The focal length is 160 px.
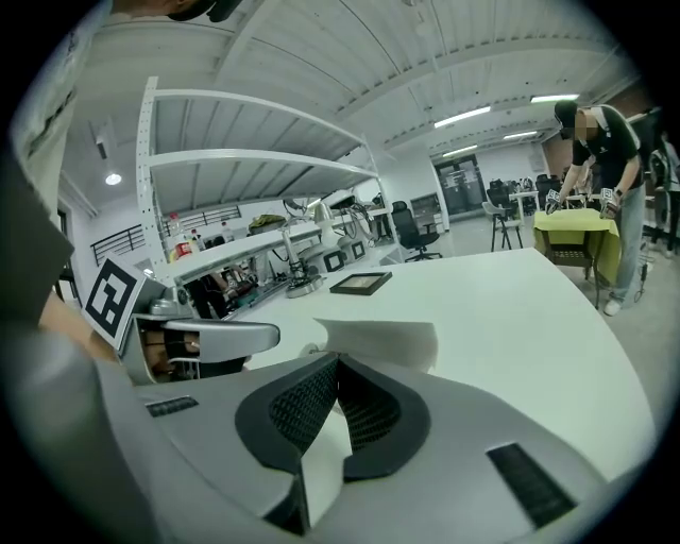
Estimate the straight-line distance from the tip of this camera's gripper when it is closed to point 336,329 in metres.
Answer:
0.098

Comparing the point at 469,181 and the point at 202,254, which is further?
the point at 469,181

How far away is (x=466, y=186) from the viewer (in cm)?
375.8

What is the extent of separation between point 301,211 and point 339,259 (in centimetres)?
73.2

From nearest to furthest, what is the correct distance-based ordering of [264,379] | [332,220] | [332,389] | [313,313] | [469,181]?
[264,379] → [332,389] → [313,313] → [332,220] → [469,181]

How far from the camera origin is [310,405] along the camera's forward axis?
0.068 metres

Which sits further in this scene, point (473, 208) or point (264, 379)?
point (473, 208)

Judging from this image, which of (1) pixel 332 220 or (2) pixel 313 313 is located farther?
(1) pixel 332 220

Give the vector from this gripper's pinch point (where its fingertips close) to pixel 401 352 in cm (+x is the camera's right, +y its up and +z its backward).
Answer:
(7.0, -3.0, -4.3)

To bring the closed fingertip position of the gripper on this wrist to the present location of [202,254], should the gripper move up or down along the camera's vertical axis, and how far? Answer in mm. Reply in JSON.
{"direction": "up", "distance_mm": 111}

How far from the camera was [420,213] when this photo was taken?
159.46 inches

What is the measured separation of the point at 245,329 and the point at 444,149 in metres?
5.897

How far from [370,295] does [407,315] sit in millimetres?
124

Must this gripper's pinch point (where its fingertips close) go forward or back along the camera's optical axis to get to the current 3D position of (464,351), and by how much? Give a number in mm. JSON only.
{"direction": "forward", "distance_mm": 33}

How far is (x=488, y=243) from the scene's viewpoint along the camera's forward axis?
2.206m

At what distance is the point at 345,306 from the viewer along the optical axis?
35.0cm

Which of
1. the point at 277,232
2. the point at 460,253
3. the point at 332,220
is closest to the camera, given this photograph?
the point at 332,220

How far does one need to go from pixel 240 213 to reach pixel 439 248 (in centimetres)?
565.6

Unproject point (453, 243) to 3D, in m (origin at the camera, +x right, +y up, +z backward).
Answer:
(2.320, 0.570, -2.871)

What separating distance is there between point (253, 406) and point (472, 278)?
0.367 metres

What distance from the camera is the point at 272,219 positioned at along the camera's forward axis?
1001 mm

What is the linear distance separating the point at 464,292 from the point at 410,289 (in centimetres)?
11.0

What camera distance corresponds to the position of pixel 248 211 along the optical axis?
4479 mm

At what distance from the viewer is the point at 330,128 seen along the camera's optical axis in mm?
1078

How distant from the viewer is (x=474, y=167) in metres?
3.499

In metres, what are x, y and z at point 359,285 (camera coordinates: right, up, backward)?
(0.051, -0.037, -0.422)

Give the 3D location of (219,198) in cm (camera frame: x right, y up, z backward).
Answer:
(-80.4, 48.9, -86.1)
